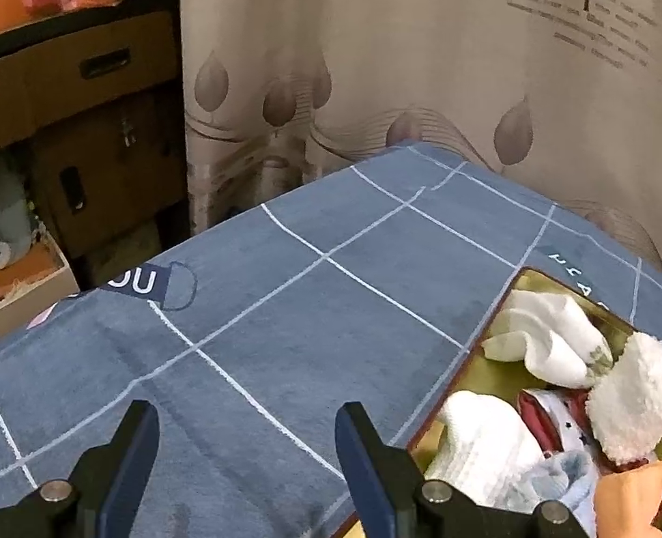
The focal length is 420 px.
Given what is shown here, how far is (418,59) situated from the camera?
0.470 m

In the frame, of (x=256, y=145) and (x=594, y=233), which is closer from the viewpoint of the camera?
(x=594, y=233)

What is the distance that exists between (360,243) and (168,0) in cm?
58.8

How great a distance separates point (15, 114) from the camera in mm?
455

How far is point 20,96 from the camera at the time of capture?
0.450 meters

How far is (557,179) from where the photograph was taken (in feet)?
1.445

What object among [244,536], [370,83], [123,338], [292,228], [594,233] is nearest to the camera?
[244,536]

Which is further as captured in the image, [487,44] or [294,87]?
[294,87]

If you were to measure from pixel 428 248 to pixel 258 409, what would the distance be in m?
0.202

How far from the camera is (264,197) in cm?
73.9

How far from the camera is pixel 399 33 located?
45.4 cm

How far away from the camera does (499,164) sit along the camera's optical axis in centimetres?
48.5

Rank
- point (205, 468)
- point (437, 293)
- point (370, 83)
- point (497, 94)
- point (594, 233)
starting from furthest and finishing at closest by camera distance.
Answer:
point (370, 83)
point (497, 94)
point (594, 233)
point (437, 293)
point (205, 468)

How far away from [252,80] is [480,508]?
612 mm

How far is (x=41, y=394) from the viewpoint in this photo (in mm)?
188

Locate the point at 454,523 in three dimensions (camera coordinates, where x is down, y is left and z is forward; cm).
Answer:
(4.7, -2.6, 6.7)

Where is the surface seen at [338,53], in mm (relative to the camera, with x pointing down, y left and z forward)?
(-272, -21, 485)

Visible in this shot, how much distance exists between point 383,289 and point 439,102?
0.315 m

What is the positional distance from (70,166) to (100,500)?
72.1 centimetres

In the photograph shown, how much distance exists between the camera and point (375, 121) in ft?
1.808

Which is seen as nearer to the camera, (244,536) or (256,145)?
(244,536)

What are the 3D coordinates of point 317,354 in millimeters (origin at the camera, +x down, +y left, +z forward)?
(50, 7, 247)

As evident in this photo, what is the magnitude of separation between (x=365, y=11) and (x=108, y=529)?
0.535 metres
